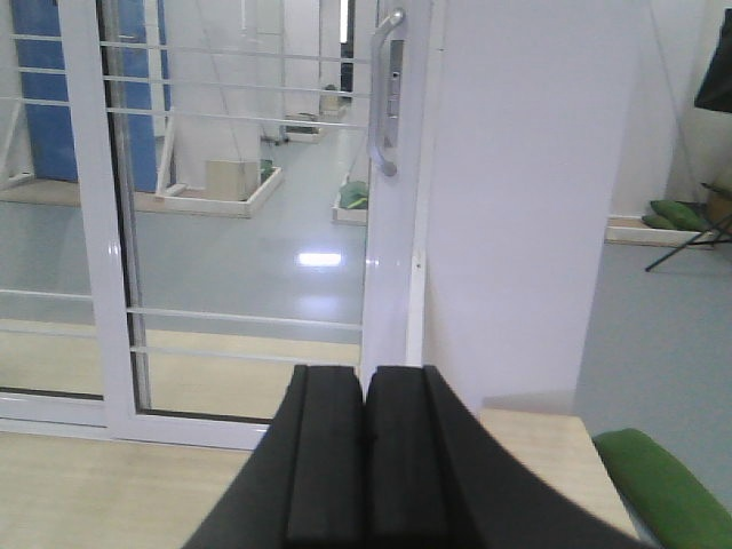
<question>Tell me how far into the scene point [605, 42] sits, measured from the camera.
Options: 3.7 feet | 7.7 feet</question>
<answer>3.7 feet</answer>
<question>Compare point [335, 214] with point [48, 432]: which one is closer to the camera?
Options: point [48, 432] | point [335, 214]</question>
<answer>point [335, 214]</answer>
<question>How much distance separates the camera from point [92, 318]?
Options: 9.6 feet | 6.6 feet | 13.8 feet | 4.6 feet</question>
<answer>4.6 feet</answer>
<question>i need the depth for point [726, 496]
Options: 4.8 feet | 3.3 feet</question>
<answer>4.8 feet</answer>
<question>Could you tell me how far apart point [48, 432] and point [92, 318] really are?
Options: 1.1 feet | 1.9 feet</question>
<answer>1.1 feet</answer>
